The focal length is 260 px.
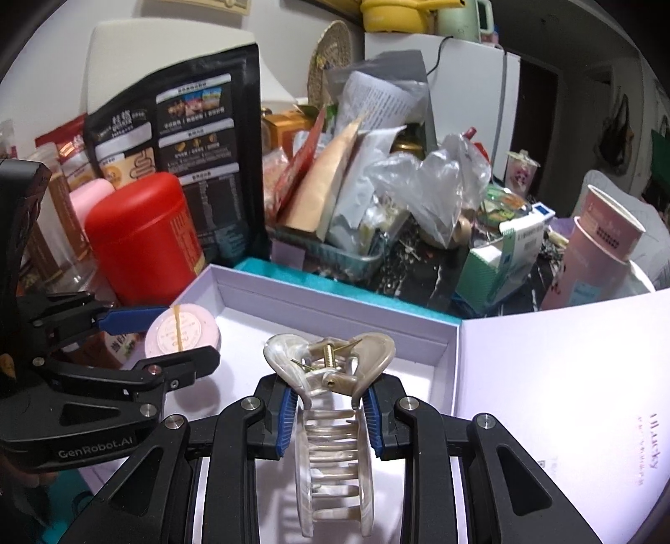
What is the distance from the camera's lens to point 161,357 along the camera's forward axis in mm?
105

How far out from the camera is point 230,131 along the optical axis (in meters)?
0.212

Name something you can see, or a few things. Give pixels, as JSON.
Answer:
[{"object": "pearly hair clip", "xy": [331, 402]}]

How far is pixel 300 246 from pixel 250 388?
0.545 feet

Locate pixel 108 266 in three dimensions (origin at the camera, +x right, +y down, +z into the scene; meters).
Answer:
(-0.180, -0.016, 0.153)

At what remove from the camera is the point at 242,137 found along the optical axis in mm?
221

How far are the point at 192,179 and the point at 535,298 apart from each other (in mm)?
455

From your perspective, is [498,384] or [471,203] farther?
[471,203]

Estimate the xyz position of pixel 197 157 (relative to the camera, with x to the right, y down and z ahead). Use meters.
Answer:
(-0.137, -0.134, 0.219)

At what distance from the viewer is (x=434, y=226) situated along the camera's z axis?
239mm

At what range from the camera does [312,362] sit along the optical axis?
10.5 cm

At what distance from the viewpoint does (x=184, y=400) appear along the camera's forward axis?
178 millimetres

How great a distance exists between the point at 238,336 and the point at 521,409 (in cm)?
23.2

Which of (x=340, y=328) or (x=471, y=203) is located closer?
(x=340, y=328)

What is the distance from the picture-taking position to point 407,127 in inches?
13.94

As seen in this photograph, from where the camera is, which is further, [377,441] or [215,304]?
[215,304]

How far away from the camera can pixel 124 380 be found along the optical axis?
0.077 meters

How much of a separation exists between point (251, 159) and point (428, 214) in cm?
19.2
